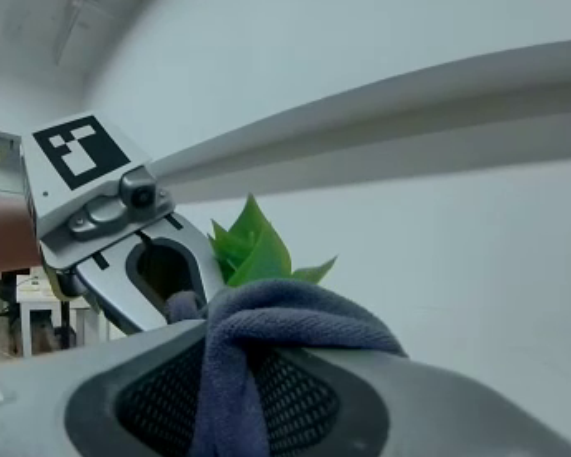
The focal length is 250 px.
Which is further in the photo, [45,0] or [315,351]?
[45,0]

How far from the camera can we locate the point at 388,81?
41.5cm

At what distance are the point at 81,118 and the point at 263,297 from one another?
18.5cm

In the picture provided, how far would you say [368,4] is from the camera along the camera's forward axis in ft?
1.37

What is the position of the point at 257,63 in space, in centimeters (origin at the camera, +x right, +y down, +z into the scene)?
(-6.2, -43.9, 58.3)

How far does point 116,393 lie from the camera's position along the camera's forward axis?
0.151ft

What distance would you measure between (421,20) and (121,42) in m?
2.18

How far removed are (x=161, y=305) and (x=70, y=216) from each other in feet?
0.29

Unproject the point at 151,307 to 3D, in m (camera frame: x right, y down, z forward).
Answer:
(-0.082, 0.052, 0.141)

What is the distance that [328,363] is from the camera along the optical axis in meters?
0.07

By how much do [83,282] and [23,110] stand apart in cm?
321.6

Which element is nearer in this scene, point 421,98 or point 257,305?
point 257,305

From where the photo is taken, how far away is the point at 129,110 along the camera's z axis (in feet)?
3.49

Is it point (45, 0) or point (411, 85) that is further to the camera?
point (45, 0)

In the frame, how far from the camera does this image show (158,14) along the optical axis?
1046 mm

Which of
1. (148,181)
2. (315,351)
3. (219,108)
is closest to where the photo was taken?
(315,351)

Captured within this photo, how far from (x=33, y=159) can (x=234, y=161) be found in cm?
74.2

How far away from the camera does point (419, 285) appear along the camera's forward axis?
52.0 centimetres

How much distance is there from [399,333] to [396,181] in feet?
1.10

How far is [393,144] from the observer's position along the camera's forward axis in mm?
553

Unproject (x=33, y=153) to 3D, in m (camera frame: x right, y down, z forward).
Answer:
(-0.162, -0.046, 0.108)

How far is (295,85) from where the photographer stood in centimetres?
51.5

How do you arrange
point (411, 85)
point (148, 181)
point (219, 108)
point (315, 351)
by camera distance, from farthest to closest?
point (219, 108), point (411, 85), point (148, 181), point (315, 351)
